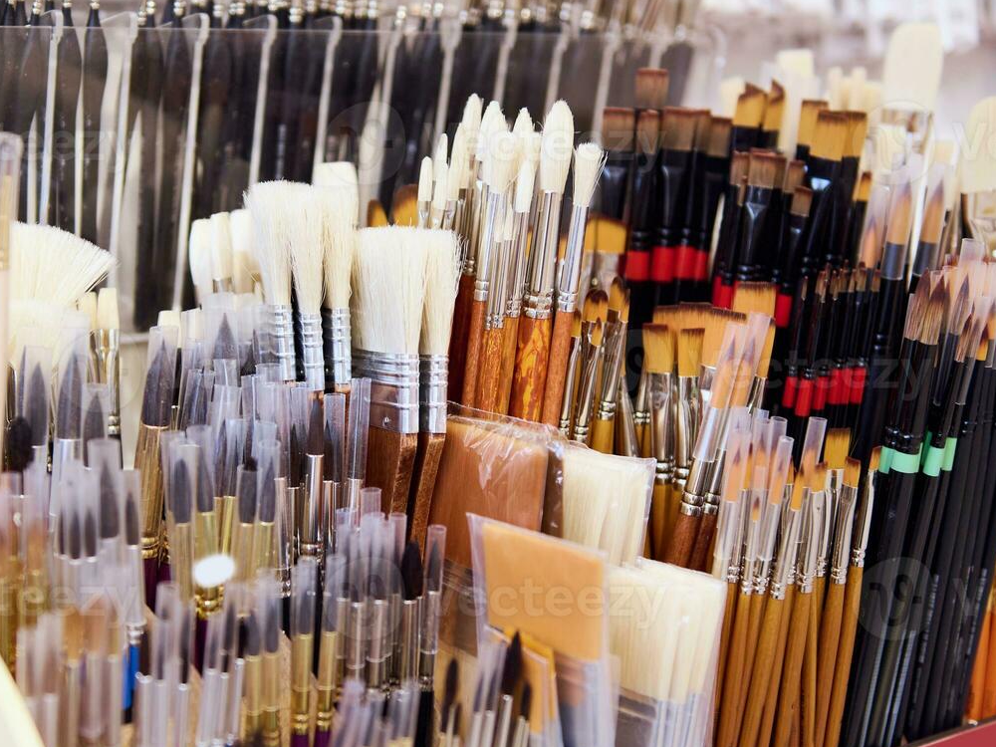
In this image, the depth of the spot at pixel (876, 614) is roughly 92.5 cm.
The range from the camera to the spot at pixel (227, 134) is 100.0 cm.
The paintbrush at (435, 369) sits 85.9 cm from the camera.
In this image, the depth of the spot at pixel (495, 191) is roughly 87.8 cm.
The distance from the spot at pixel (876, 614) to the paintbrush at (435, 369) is 25.0 cm.
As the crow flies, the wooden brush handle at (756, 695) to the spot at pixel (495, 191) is 25.9 cm.
